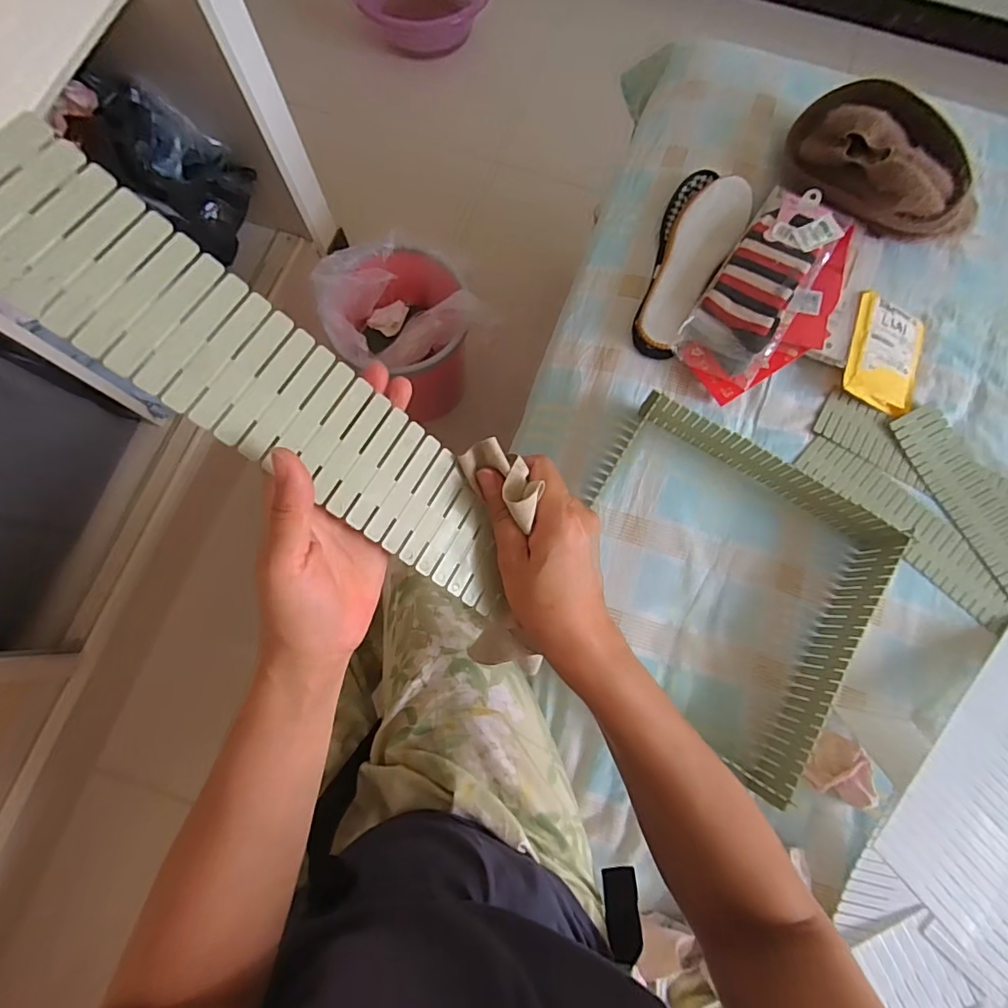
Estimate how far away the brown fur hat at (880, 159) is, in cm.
61.5
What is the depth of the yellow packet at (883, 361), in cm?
62.7
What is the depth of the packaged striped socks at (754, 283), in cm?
60.8
